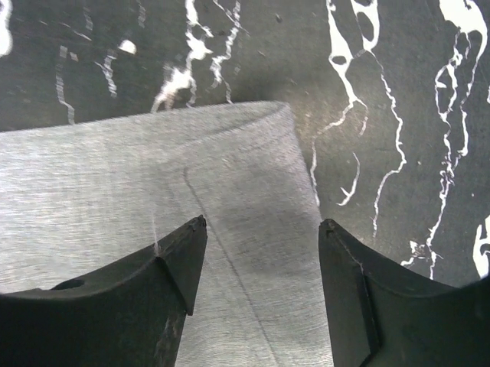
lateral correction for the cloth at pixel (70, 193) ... left
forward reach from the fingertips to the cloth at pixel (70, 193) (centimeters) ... 1.8
